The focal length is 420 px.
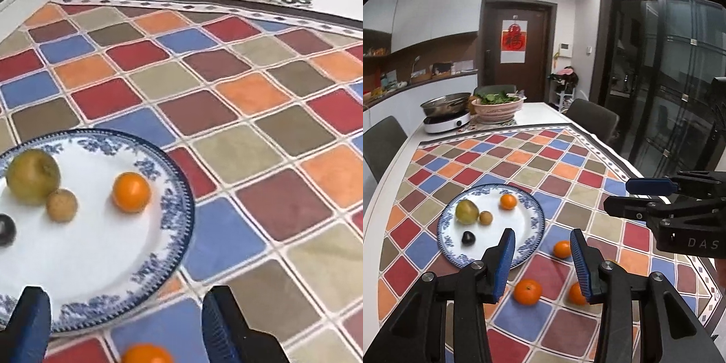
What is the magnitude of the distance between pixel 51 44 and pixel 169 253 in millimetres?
410

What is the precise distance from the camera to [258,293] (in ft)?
1.021

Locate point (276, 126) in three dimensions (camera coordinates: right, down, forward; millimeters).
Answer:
(103, -58, 446)

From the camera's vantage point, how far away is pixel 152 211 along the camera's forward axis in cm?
35.9

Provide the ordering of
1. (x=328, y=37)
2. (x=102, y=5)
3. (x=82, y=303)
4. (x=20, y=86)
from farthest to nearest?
(x=102, y=5)
(x=328, y=37)
(x=20, y=86)
(x=82, y=303)

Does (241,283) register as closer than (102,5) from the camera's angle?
Yes

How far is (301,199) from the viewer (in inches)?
14.82

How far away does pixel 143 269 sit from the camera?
12.37 inches

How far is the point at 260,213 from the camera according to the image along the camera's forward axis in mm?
364

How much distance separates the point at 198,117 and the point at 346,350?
0.282 metres

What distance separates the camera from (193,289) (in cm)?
31.4

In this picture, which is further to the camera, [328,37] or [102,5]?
[102,5]

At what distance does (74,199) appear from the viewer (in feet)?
1.146

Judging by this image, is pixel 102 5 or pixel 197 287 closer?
pixel 197 287

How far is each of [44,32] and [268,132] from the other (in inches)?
15.66

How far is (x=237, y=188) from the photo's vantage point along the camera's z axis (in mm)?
385

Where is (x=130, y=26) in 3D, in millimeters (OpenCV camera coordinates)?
(-74, -237, 616)

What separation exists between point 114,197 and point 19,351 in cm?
27.1

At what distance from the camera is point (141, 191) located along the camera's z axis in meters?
0.349

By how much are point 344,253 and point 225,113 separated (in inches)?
8.08

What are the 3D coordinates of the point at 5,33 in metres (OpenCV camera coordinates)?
(-0.283, -0.247, 0.625)

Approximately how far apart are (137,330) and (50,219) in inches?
5.14

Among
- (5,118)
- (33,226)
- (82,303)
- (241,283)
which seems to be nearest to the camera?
(82,303)
